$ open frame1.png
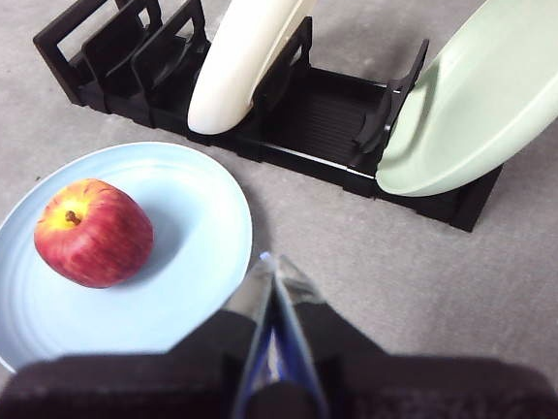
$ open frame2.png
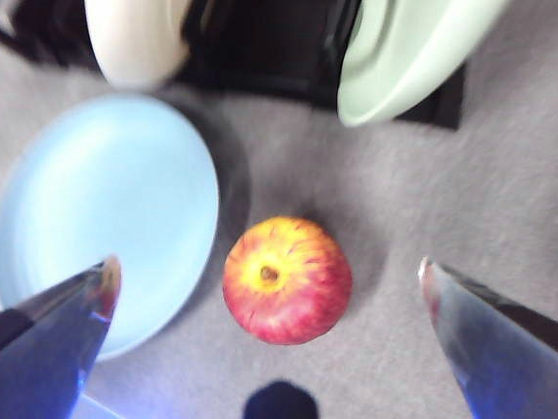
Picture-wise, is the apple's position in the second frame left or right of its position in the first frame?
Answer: Right.
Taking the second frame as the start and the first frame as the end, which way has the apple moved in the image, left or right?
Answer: Left.
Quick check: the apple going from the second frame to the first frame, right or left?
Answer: Left.
